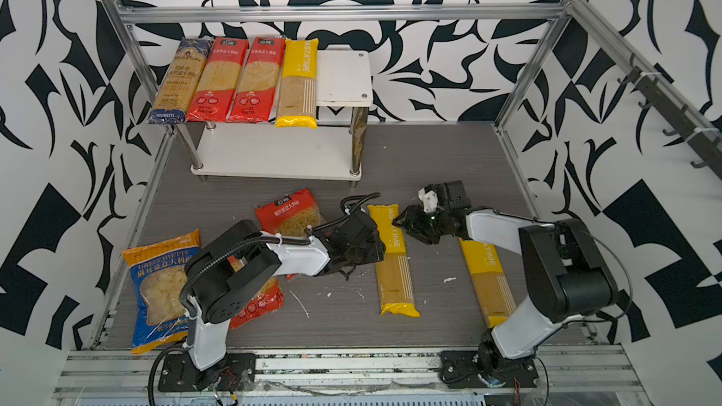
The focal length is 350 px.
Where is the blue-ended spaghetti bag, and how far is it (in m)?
(178, 85), 0.801 m
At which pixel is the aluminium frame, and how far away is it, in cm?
(133, 13), 94.6 cm
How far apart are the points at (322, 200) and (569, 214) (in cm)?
67.6
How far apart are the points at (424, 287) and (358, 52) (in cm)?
62.2
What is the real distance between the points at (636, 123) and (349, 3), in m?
0.723
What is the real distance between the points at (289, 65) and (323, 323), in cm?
62.3
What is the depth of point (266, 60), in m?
0.868
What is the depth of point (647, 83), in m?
0.697
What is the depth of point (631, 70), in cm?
72.5
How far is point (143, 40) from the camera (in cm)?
102.8
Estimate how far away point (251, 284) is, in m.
0.498
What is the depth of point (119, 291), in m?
0.894
